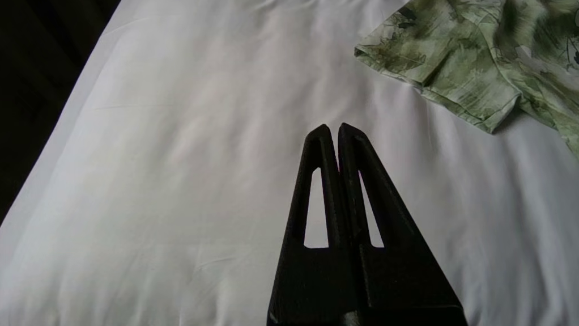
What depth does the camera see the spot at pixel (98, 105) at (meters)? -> 0.383 meters.
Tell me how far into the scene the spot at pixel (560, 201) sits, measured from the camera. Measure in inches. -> 12.3 inches.
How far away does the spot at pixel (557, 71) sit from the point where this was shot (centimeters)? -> 38.8 centimeters.
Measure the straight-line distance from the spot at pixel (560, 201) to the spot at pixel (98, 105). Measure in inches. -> 17.7 inches.
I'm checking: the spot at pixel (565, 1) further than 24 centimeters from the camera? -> Yep.
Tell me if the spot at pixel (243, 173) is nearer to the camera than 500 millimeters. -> Yep.
